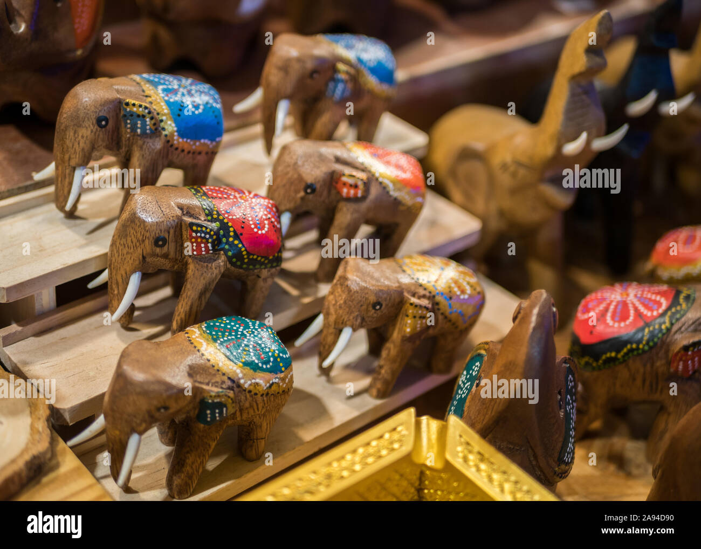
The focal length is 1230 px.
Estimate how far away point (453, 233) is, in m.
0.55
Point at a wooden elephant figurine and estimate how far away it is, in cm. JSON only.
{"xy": [526, 151], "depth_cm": 54.8}
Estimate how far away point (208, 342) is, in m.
0.43
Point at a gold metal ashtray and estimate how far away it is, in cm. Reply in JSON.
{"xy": [407, 467], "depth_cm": 40.5}
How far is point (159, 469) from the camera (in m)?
0.45
